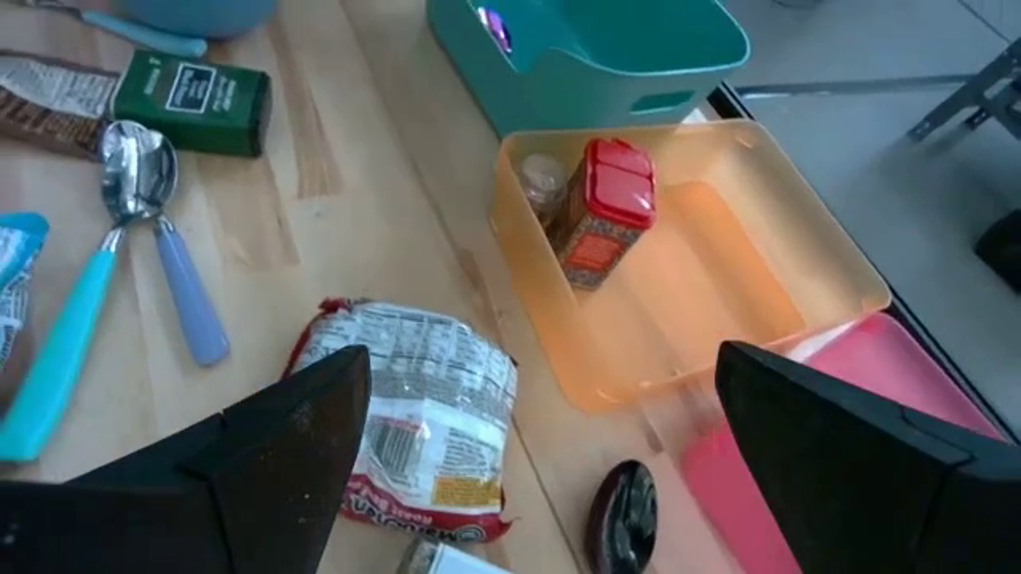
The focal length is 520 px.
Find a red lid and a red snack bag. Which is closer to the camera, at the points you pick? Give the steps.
Red lid: pixel (618, 166), depth ≈ 33.2 cm
Red snack bag: pixel (423, 485), depth ≈ 24.4 cm
Depths: 24.4 < 33.2
Closer to the camera: red snack bag
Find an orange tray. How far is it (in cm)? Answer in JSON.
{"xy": [745, 270], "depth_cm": 43.9}
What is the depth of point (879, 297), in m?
0.376
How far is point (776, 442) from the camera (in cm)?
8.8
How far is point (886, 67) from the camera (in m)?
2.890
